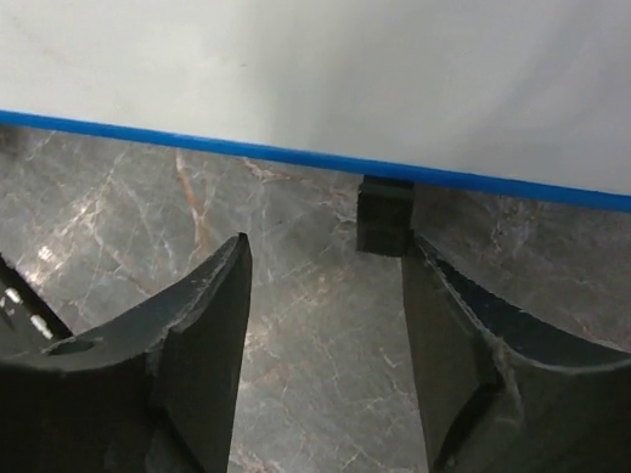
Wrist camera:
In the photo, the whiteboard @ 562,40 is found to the right of the gripper.
